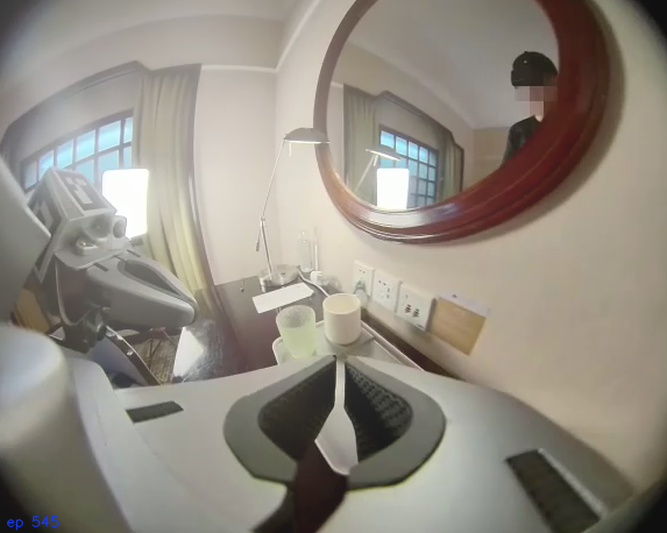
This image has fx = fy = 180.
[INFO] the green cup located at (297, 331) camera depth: 321 mm
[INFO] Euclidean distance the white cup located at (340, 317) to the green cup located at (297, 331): 91 mm
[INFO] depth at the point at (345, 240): 590 mm
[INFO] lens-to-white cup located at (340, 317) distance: 352 mm
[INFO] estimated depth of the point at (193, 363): 336 mm
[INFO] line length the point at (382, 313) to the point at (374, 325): 42 mm
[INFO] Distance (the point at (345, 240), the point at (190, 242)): 1176 mm
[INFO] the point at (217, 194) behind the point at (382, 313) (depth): 577 mm
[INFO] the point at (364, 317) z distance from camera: 532 mm
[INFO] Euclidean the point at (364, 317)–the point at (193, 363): 490 mm
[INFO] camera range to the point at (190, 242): 1068 mm
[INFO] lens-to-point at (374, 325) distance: 487 mm
